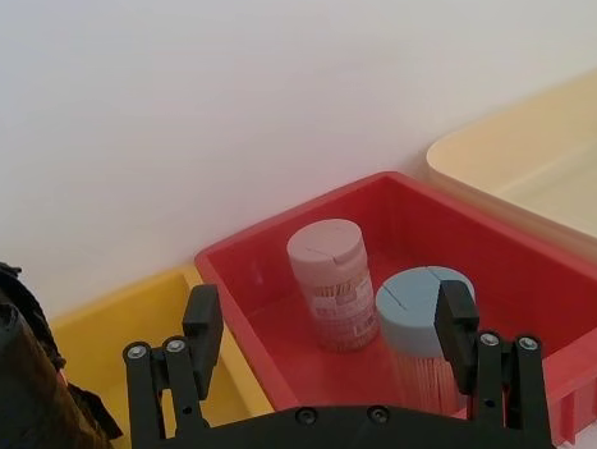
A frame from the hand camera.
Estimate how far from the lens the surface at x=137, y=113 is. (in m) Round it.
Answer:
approximately 0.34 meters
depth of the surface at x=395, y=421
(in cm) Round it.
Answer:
approximately 11 centimeters
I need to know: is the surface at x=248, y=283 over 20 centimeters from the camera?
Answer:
yes
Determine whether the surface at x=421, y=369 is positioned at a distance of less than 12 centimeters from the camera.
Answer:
no
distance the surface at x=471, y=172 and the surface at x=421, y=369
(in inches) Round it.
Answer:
approximately 11 inches
